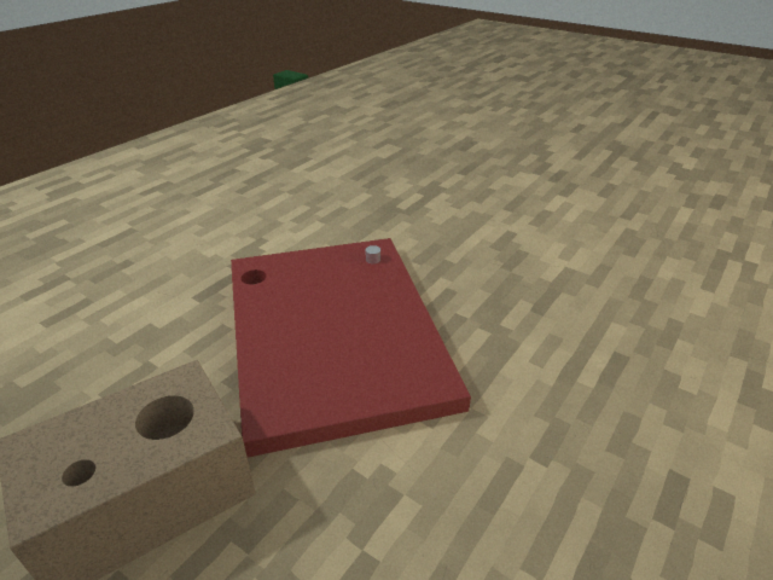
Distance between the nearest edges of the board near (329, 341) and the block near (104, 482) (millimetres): 5
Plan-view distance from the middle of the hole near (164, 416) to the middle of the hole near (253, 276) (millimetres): 186
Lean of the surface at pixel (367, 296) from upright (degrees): 90
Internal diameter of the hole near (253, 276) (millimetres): 22
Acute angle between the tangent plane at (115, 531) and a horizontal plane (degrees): 90
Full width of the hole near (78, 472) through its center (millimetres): 16
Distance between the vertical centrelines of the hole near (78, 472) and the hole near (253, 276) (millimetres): 225
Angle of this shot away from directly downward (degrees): 53
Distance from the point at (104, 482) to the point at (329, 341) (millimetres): 179
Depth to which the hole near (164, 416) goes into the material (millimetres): 26
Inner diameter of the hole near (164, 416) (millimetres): 31
